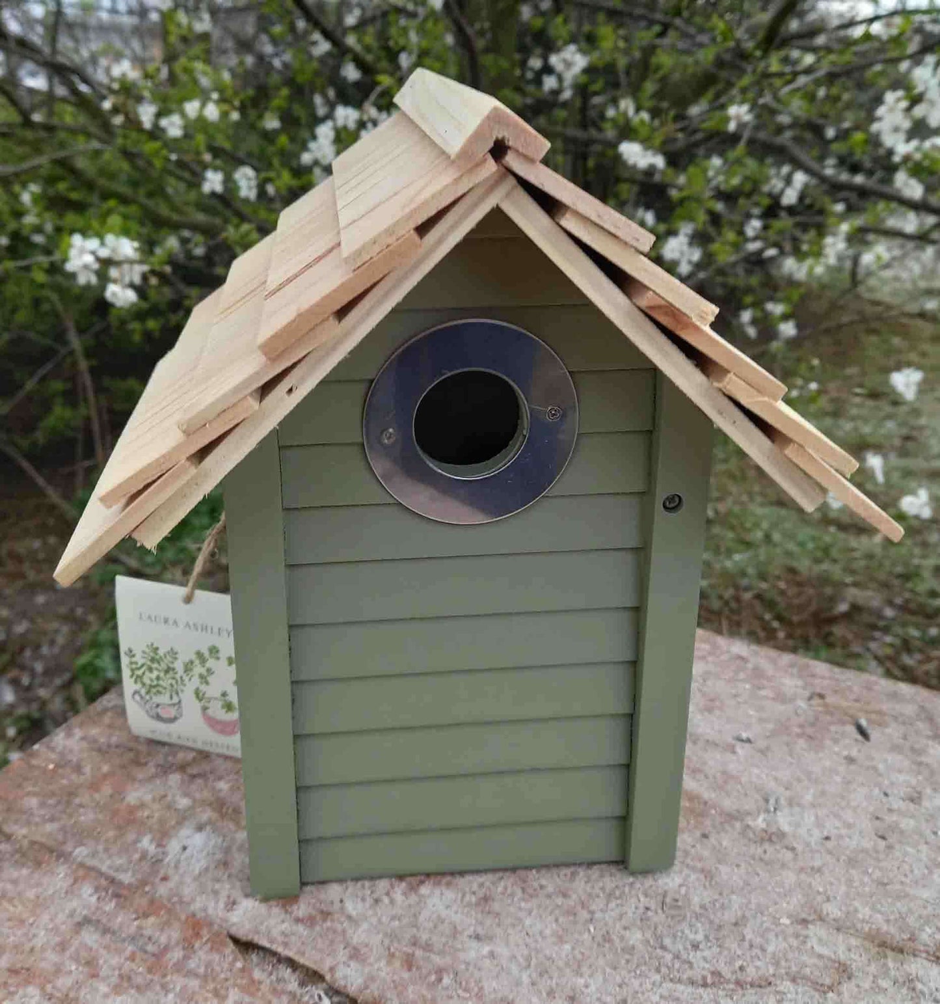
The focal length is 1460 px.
I'm checking: point (320, 466) further than 20 cm from the camera? (Y/N)

Y

what is distance between point (649, 794) and the green painted wood panel at pixel (669, 630)

5.9 cm

Does the birdhouse lie farther from the camera than the pitched roof at pixel (375, 274)? (Y/N)

Y

Which of the silver metal hole plate or the paper hang tag is the shorter distance from the camera?

the silver metal hole plate

I'd like the distance from the camera to the green painted wood panel at pixel (669, 630).

44.6 cm

